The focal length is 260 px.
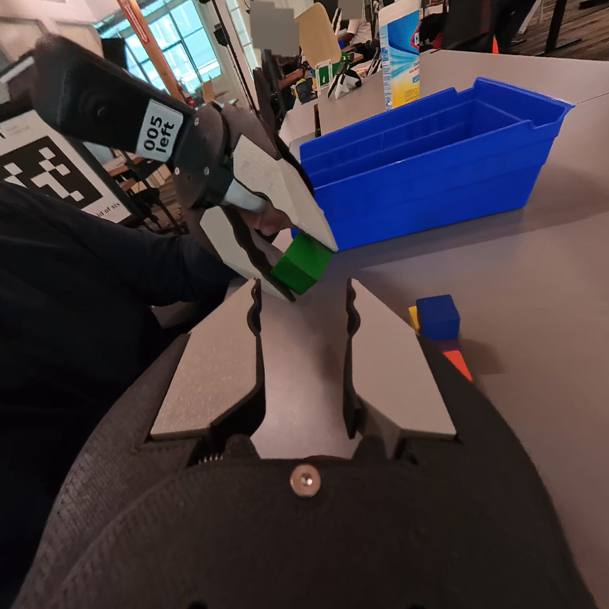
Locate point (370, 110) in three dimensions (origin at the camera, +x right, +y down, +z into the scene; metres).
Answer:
(0.220, -0.646, 0.852)

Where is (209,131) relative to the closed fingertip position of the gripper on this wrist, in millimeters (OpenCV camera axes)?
(-67, -109, 30)

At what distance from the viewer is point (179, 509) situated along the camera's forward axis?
0.150 ft

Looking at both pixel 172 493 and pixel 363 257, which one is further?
pixel 363 257

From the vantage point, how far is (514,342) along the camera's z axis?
8.18 inches

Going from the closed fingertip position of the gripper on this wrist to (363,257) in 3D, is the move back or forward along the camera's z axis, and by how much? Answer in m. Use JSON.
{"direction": "forward", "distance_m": 0.193}

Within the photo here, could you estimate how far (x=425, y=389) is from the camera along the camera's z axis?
0.238ft

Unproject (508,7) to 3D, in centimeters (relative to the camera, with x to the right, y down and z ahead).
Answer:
(231.6, -336.9, 289.5)

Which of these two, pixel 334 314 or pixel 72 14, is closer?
pixel 334 314

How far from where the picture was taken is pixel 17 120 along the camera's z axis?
21.71 inches

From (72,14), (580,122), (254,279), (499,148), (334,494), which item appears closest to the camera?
(334,494)

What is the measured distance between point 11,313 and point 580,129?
2.503 ft

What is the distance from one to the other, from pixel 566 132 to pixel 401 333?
540mm

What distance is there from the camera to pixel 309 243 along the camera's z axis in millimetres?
155

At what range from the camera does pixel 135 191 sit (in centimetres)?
219.2

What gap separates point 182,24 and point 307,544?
23.977ft

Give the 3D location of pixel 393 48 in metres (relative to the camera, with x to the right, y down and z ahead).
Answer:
(0.205, -0.588, 0.586)

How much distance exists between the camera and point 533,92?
27.7 cm

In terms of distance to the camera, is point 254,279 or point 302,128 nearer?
point 254,279

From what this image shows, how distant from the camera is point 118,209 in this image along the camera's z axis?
714mm

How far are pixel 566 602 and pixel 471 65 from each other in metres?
1.216

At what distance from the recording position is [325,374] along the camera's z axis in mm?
245

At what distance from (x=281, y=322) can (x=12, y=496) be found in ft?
0.935

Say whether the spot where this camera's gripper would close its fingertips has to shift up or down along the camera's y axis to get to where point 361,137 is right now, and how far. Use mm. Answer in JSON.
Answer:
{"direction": "up", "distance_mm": 267}

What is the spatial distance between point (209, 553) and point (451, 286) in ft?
0.942

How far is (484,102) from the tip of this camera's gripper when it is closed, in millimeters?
429

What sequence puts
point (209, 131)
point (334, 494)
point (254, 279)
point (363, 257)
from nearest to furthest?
1. point (334, 494)
2. point (254, 279)
3. point (209, 131)
4. point (363, 257)
